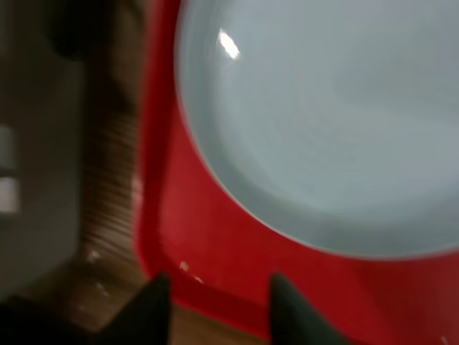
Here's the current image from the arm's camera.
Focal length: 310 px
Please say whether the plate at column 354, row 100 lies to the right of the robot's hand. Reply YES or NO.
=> YES
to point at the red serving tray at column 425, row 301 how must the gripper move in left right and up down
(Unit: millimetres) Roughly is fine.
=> 121 millimeters right and 73 millimeters down
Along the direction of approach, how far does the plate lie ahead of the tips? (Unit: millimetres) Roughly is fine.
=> 91 millimeters
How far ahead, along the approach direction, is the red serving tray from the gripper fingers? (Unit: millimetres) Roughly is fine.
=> 62 millimeters
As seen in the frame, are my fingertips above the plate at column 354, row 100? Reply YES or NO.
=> NO
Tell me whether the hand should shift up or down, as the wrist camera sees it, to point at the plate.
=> Up
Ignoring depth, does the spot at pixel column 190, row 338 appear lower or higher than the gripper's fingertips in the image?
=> Lower
